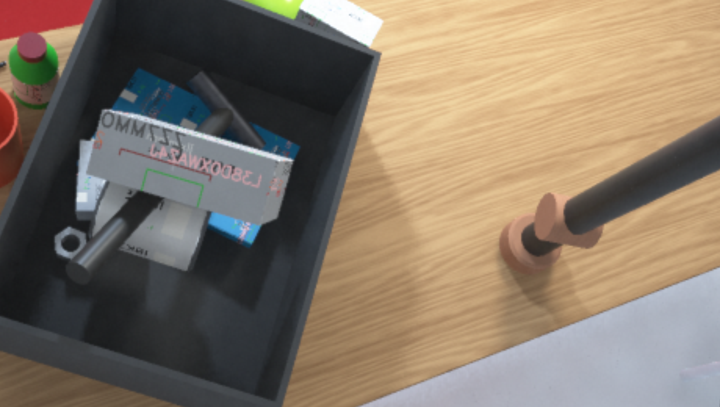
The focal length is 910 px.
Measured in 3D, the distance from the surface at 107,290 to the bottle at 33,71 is 249 millimeters.
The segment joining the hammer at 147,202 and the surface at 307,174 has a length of 274 millimeters.
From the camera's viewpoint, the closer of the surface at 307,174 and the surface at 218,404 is the surface at 218,404.
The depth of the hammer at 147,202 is 875 millimeters.
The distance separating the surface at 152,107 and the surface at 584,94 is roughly 590 millimeters.
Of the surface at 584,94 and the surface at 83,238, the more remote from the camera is the surface at 584,94.
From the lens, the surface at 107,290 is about 997 millimeters away.
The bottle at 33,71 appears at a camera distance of 965 millimeters.
